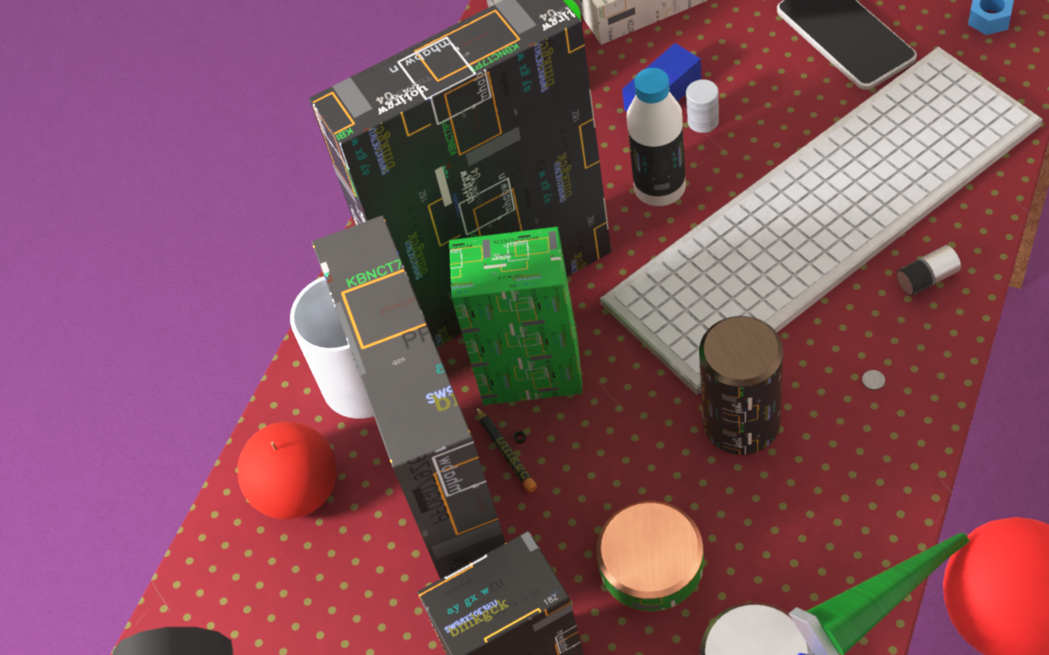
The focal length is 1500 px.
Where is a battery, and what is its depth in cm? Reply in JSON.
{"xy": [928, 270], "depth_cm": 131.9}
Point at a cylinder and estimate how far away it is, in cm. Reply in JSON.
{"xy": [702, 106], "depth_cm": 143.2}
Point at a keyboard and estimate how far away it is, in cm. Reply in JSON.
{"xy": [823, 210], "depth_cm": 137.7}
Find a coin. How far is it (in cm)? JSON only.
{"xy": [873, 380], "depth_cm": 129.2}
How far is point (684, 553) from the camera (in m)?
1.191
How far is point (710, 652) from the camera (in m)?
1.145
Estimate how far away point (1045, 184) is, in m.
2.143
